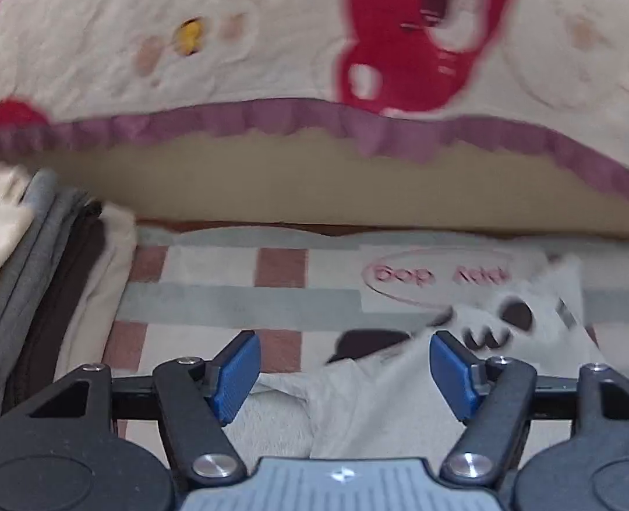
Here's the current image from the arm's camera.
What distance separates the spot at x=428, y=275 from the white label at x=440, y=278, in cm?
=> 1.7 cm
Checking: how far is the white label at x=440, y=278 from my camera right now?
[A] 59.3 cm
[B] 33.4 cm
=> [A] 59.3 cm
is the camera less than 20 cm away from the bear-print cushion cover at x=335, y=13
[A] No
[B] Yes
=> [A] No
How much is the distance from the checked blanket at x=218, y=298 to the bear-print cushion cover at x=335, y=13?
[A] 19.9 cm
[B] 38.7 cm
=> [B] 38.7 cm
